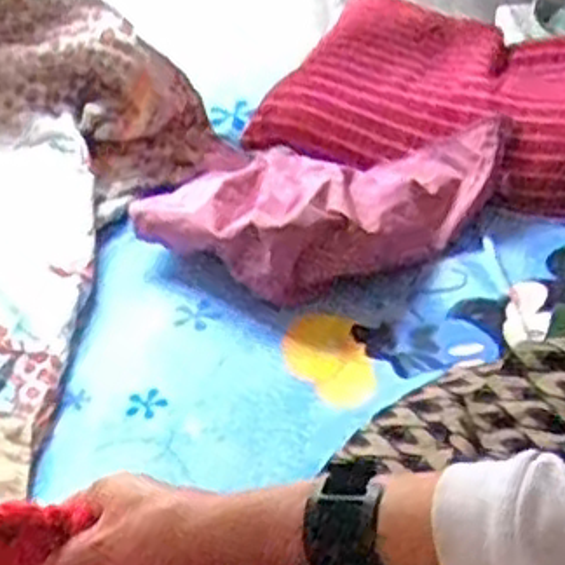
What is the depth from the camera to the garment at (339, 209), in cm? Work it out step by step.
Edges: (145, 238), (502, 126)
True span across the line of sight ≈ 38.3 cm
Span in the image = √((502 - 145)² + (238 - 126)²) = 374 px
Focal length ≈ 1010 px
Depth = focal length × true span / span in the image = 1010 × 38.3 / 374 = 103.4 cm
